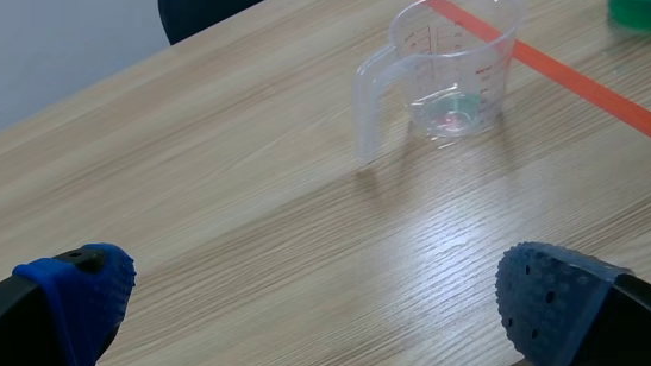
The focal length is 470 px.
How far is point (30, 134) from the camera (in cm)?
61.8
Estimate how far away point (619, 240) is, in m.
0.291
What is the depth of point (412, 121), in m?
0.415
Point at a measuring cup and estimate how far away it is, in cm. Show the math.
Location: (450, 87)
Opposite edges: (352, 92), (513, 47)
Apparent span = sqrt((513 - 352)**2 + (92 - 47)**2) = 167 px
True span ~ 11.5 cm
Distance = focal length * true span / apparent span = 470 * 11.5 / 167 = 32.4 cm
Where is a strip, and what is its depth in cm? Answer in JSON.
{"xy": [601, 96], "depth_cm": 36.6}
